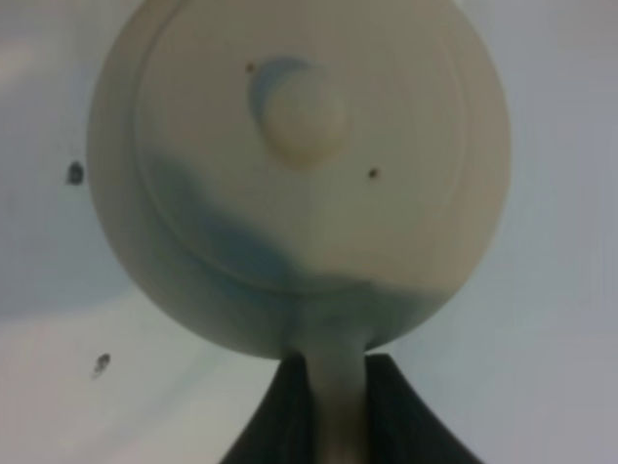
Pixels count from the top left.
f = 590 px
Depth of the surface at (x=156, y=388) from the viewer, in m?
0.252
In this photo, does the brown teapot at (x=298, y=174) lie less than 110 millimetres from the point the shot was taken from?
nope
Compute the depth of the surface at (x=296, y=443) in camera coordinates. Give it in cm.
8.6
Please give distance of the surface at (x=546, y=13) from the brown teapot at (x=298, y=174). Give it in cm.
15.5
